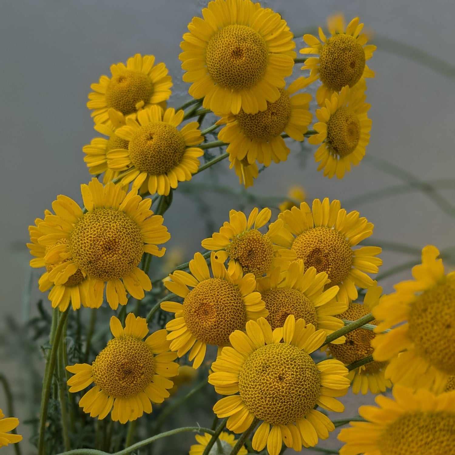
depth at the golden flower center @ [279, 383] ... 17 centimeters
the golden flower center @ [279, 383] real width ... 2 centimeters
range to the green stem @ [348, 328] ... 17 centimeters
